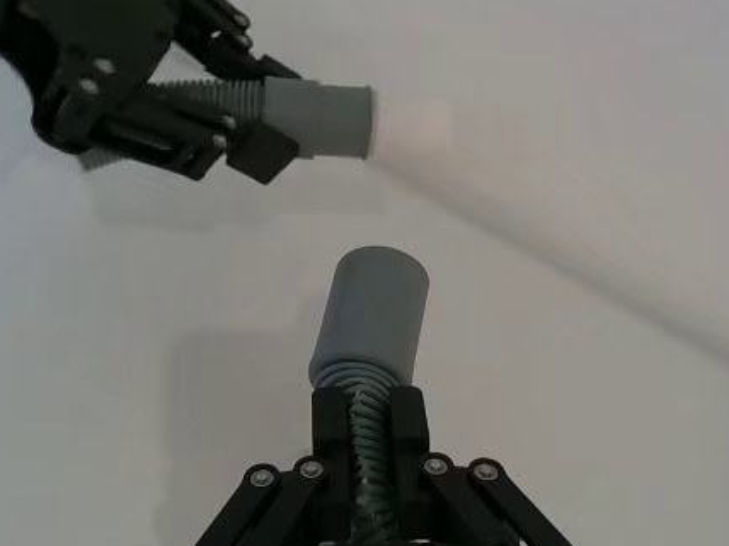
Depth reading at the hose located at x=370, y=434 (mm)?
Answer:
Approximately 162 millimeters.
In this picture, how far from the camera is the cuff located at x=372, y=312 (mm)?
Answer:
181 millimeters, roughly.
